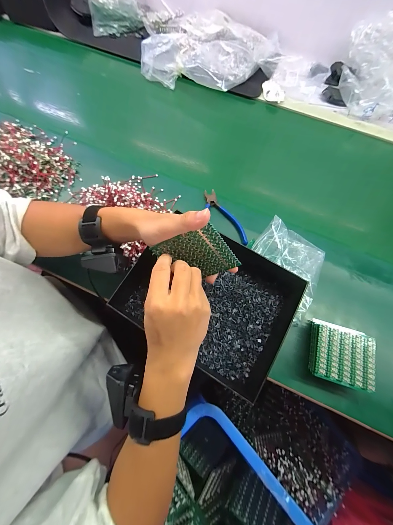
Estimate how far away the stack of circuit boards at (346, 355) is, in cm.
33.8
